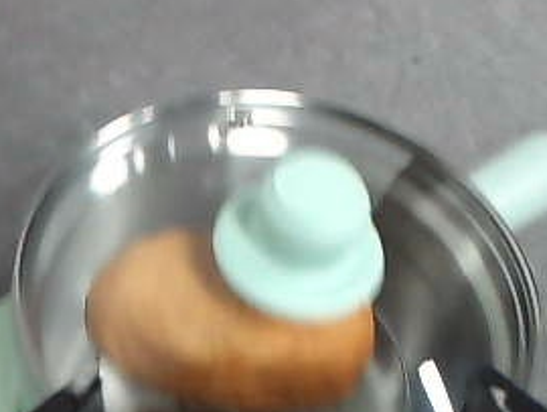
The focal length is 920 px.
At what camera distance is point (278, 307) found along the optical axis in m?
0.252

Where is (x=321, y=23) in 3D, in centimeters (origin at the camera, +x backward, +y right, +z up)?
(-59.2, 3.1, 11.8)

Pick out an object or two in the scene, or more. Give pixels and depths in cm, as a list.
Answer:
- golden-brown potato [177,337]: 27.3 cm

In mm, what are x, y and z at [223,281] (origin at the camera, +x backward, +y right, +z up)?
(-282, -15, -23)

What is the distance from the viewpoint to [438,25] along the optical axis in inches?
24.21

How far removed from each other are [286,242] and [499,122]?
1.146 ft

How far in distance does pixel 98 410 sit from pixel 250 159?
0.694ft

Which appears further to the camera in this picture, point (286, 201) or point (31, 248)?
point (31, 248)

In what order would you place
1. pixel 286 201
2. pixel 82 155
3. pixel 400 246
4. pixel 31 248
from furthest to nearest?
pixel 400 246 > pixel 82 155 > pixel 31 248 > pixel 286 201

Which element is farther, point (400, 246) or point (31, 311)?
point (400, 246)

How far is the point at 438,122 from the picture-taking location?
553 millimetres

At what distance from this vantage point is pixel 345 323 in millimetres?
281

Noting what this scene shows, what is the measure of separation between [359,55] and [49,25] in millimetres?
190

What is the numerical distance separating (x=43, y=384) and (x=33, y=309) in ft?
0.075

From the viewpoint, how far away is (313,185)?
0.812ft

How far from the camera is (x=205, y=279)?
0.282 m

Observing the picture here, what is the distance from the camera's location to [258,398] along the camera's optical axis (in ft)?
0.901

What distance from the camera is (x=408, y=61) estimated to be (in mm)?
583
